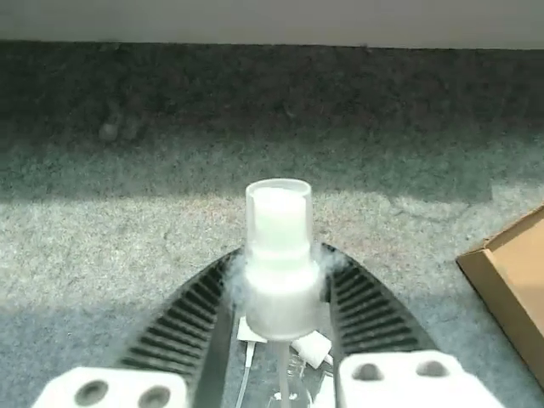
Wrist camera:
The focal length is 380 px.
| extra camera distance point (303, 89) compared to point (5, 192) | 2.5 inches |
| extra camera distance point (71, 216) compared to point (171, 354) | 8.7 inches |
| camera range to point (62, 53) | 13.6 inches |
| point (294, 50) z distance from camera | 14.9 inches |
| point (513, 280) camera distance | 13.2 inches |
